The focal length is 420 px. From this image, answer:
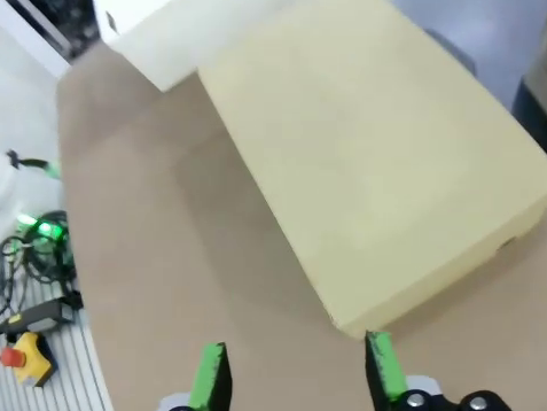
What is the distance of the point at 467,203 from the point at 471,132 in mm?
65

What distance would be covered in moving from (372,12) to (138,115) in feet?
1.362

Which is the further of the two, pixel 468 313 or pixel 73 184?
pixel 73 184

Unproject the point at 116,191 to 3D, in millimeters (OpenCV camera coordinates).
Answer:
(-239, -23, 603)

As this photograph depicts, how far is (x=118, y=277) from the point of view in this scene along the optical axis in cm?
53.8

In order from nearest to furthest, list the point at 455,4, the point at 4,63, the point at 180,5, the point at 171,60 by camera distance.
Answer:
the point at 180,5 → the point at 171,60 → the point at 4,63 → the point at 455,4

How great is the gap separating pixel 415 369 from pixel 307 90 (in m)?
0.289

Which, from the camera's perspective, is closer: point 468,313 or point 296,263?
point 468,313

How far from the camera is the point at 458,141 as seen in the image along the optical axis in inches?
12.38

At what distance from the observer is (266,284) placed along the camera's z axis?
0.457m

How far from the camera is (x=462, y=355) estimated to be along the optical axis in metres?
0.353

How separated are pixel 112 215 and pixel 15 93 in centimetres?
154.0

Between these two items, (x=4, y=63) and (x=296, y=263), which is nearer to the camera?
(x=296, y=263)

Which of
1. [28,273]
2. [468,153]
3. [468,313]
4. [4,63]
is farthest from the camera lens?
[4,63]

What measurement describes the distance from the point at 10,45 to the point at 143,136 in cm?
156.0

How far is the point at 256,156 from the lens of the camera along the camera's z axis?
14.95 inches

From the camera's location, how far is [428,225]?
298mm

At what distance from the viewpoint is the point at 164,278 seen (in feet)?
1.669

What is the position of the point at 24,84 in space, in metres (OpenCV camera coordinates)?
(-1.201, -0.589, 1.700)

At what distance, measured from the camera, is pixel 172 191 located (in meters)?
0.559

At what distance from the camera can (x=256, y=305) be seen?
45.1 cm

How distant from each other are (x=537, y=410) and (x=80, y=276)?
602 mm

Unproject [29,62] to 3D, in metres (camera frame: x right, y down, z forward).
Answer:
(-1.204, -0.707, 1.719)
